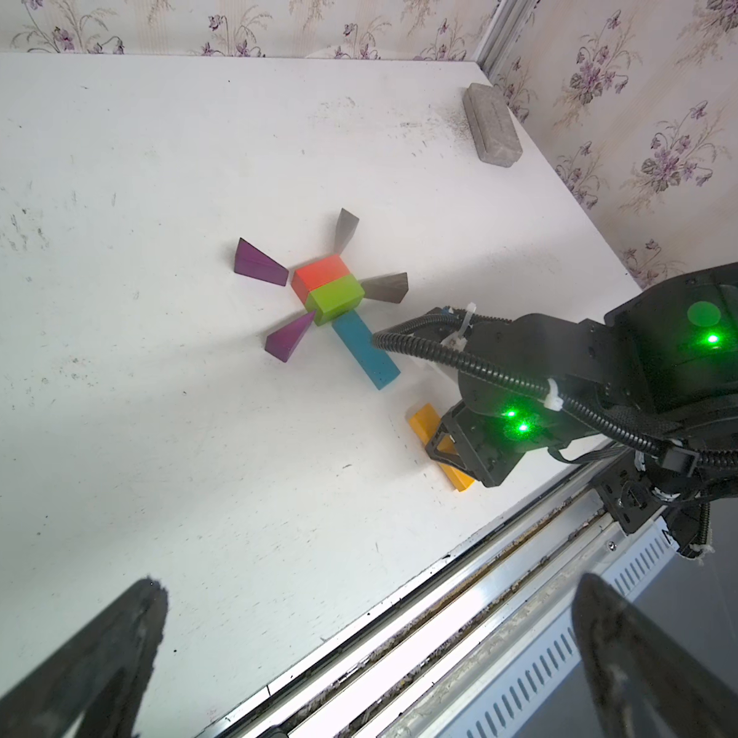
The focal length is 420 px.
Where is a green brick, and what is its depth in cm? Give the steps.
Pixel: (329, 301)
Edge pixels: (309, 311), (360, 286)
Size in the image = √((360 − 309)² + (311 − 286)²) = 57 px
Physical size ≈ 6.5 cm
Distance = focal length × physical size / size in the image = 420 × 6.5 / 57 = 47.9 cm
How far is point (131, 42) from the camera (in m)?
0.564
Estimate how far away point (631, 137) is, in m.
0.742
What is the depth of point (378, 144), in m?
0.642
